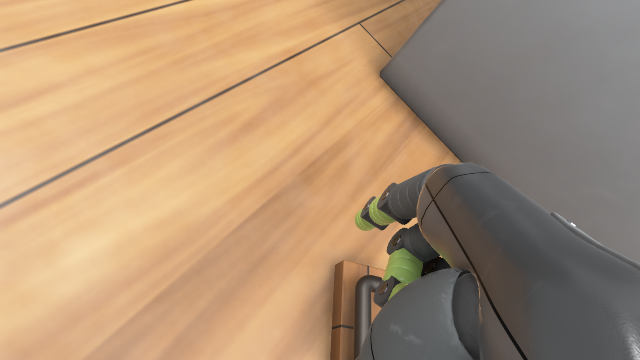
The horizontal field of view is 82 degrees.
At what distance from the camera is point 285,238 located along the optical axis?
1.239ft

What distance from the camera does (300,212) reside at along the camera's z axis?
1.314 feet

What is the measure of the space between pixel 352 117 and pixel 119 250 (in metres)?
0.330

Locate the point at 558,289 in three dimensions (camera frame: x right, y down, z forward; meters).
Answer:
(0.046, 0.021, 0.071)

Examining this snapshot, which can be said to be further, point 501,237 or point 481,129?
point 481,129

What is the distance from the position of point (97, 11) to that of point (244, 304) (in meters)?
0.348

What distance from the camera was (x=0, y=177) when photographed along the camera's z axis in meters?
0.287

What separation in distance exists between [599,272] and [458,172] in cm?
5.8

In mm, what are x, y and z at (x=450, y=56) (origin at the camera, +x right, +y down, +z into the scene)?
(179, -169, 502)

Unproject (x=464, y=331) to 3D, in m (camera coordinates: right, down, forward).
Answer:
(0.034, 0.036, 0.087)

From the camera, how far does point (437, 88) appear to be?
1.762ft

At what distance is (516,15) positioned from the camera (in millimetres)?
434

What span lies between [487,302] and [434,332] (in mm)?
16

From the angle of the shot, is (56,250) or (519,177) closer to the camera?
(56,250)

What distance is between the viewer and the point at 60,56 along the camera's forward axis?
1.160 ft

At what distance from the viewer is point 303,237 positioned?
38.8 cm

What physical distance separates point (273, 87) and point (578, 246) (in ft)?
1.389

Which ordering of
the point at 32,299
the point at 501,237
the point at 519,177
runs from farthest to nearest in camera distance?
the point at 519,177 → the point at 32,299 → the point at 501,237

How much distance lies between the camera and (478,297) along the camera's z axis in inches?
3.44

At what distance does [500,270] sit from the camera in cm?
8.3

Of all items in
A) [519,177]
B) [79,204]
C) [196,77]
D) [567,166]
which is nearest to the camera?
[79,204]

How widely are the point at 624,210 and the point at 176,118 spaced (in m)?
0.568

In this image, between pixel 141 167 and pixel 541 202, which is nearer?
pixel 141 167
